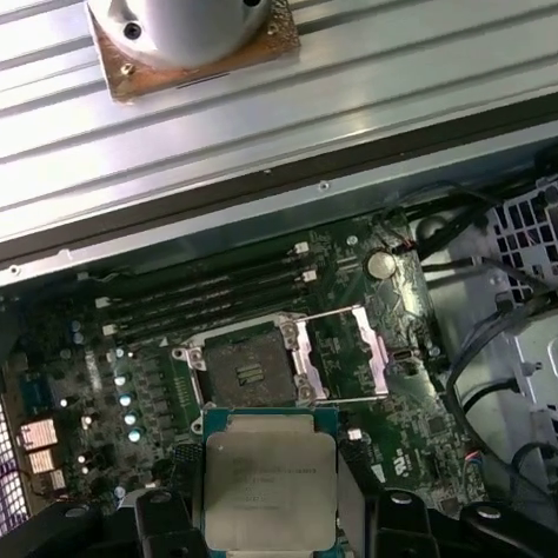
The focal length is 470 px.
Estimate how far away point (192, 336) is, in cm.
34.3
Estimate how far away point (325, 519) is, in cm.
15.0
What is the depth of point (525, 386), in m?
0.263
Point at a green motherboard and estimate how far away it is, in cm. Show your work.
Pixel: (309, 317)
Edges: (54, 427), (445, 359)
Size in pixels = √((445 − 54)² + (427 − 359)²) = 397 px
Physical size ≈ 28.4 cm
Distance = focal length × physical size / size in pixels = 470 × 28.4 / 397 = 33.6 cm
